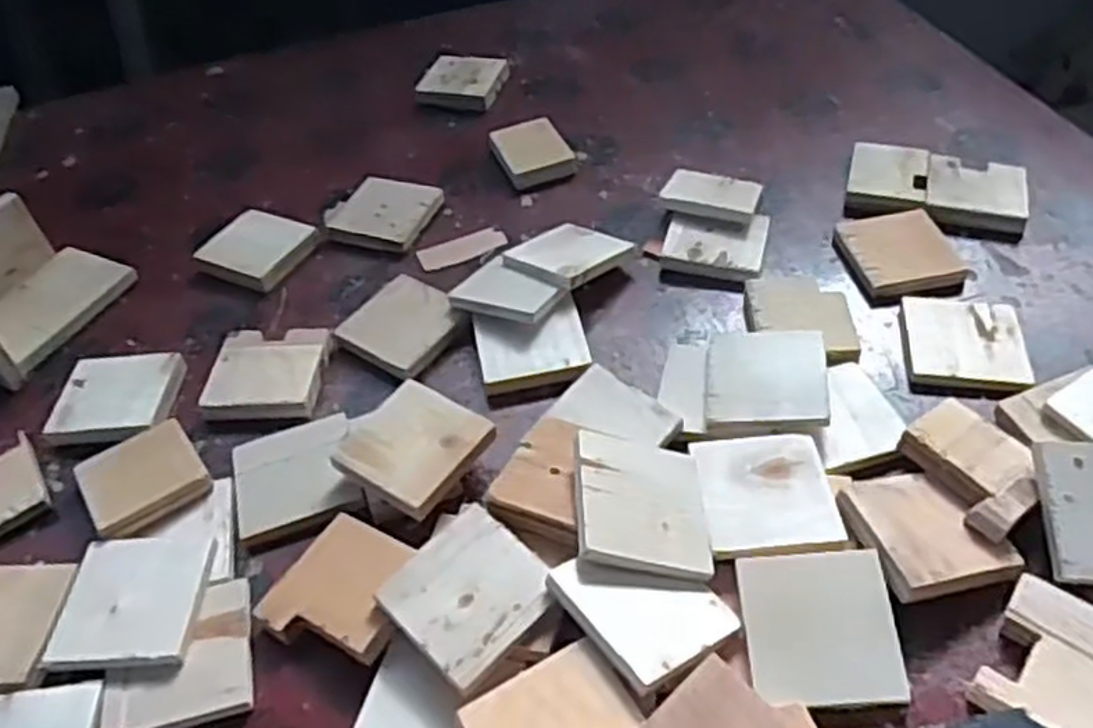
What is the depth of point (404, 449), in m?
0.669
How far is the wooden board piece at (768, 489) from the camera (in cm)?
63.6
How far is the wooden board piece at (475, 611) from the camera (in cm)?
58.5
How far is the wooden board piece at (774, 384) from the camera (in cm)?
71.5
